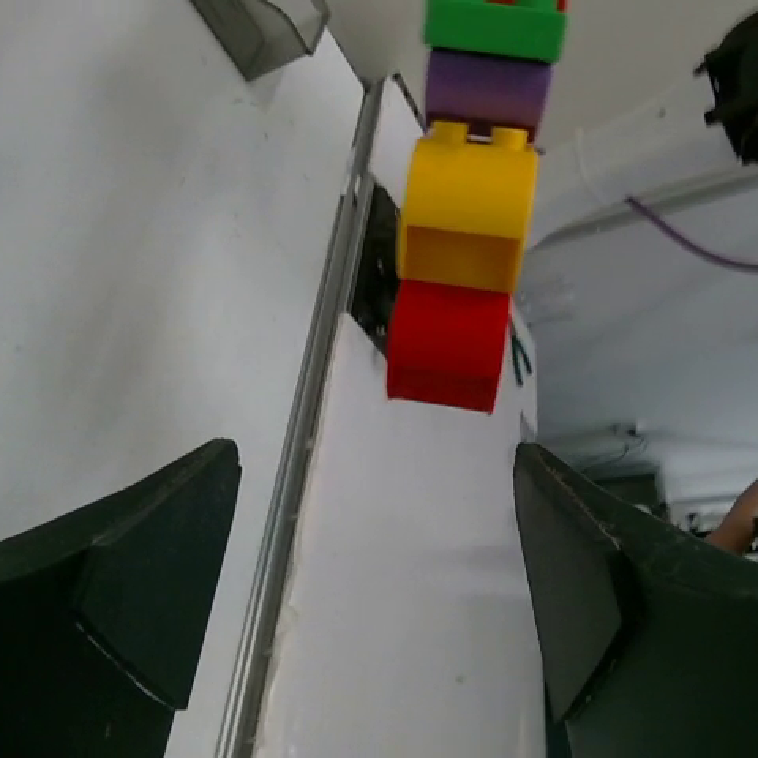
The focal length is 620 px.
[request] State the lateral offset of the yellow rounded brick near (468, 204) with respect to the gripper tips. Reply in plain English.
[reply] Estimate: 23 mm to the right.
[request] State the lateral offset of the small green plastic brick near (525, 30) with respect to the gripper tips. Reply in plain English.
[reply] Estimate: 33 mm to the right.
